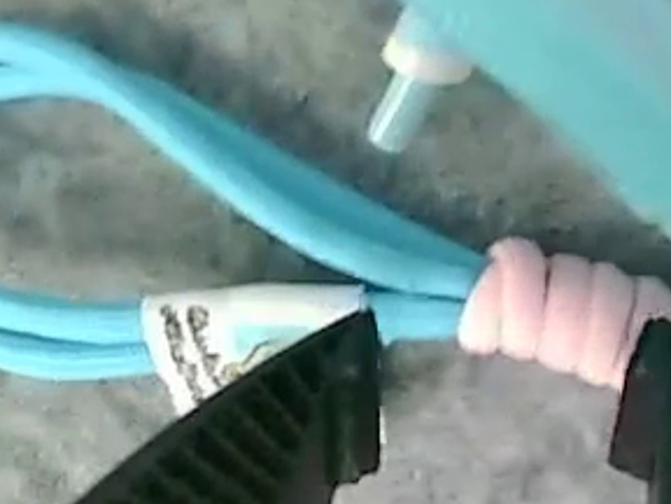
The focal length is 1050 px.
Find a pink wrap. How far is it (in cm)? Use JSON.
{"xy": [569, 311], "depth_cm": 13.8}
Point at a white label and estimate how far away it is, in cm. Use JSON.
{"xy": [248, 320], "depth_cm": 14.6}
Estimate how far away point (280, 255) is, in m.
0.154
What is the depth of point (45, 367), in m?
0.158
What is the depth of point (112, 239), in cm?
16.1
